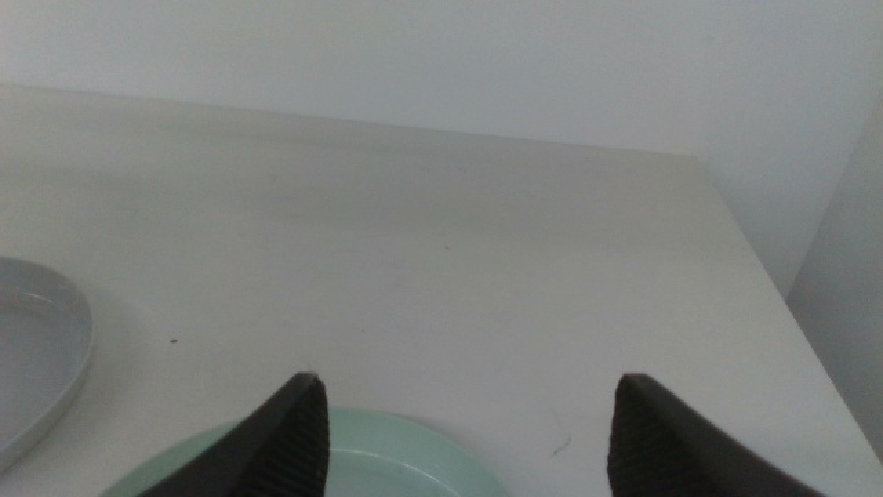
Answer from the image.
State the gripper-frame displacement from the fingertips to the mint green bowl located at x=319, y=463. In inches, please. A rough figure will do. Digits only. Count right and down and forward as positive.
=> (-1, 0, 0)
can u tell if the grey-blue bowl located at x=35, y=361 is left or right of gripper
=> left
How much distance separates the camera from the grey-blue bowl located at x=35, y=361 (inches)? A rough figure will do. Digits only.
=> 13
